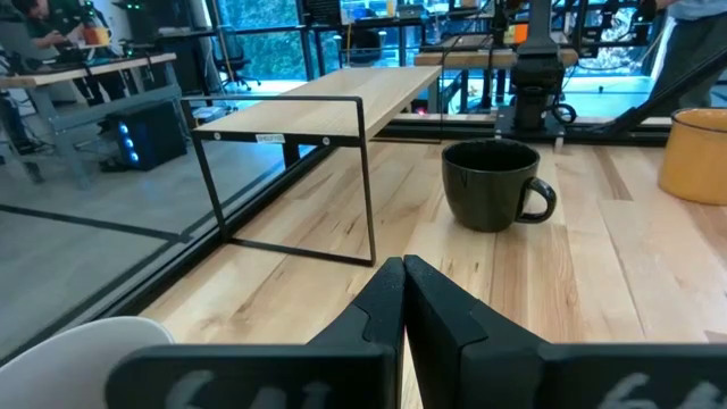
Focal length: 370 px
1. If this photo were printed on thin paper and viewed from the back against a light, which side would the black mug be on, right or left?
left
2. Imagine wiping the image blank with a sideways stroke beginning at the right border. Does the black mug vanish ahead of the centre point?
yes
